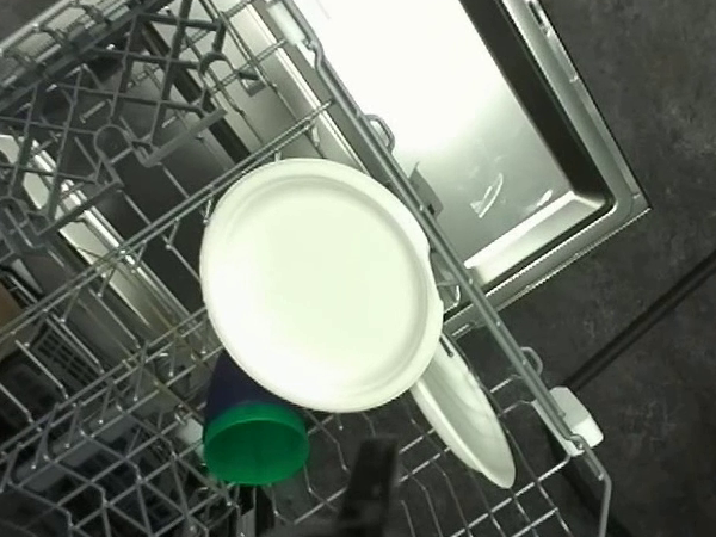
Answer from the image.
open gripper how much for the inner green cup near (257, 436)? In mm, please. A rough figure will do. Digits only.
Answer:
77
